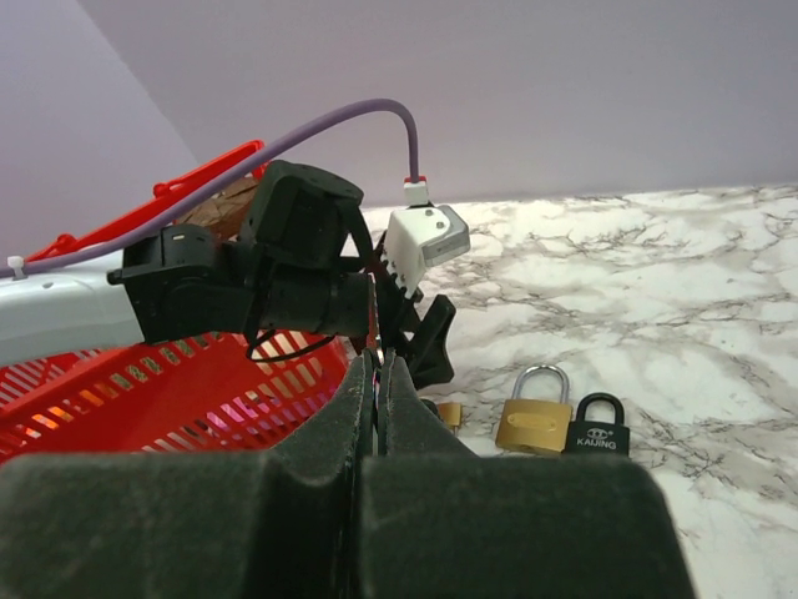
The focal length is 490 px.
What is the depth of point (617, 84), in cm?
58.5
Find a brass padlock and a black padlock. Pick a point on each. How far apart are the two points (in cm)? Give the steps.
Brass padlock: pixel (533, 424), depth ≈ 46.9 cm
Black padlock: pixel (589, 436), depth ≈ 43.2 cm
Offset in the image plane ≈ 4.0 cm
Depth offset = 46.9 - 43.2 = 3.7 cm
Total distance = √(offset in the image plane² + depth offset²) = √(4.0² + 3.7²) = 5.4 cm
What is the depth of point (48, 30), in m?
0.76
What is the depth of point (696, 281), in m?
0.54
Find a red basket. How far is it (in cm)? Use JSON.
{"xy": [192, 393], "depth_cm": 47.2}
